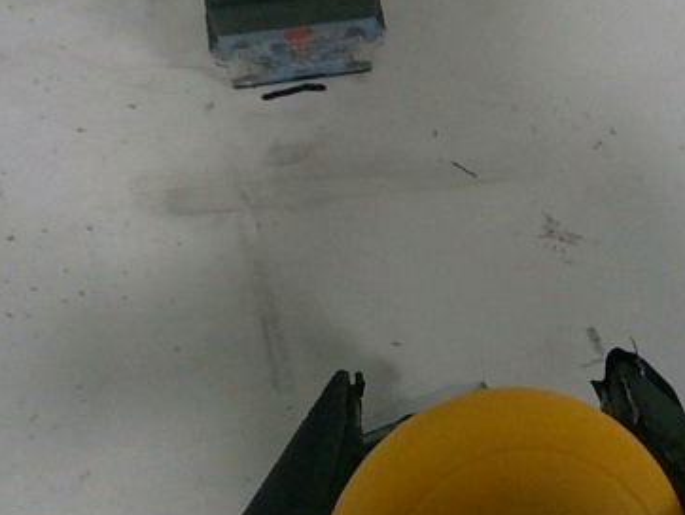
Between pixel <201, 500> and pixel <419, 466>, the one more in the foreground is pixel <419, 466>.
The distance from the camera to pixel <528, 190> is 16.7 cm.
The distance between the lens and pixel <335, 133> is 16.9 cm.
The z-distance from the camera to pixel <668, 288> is 16.3 cm.
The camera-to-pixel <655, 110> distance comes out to 17.1 cm.
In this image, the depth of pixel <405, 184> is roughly 16.7 cm.
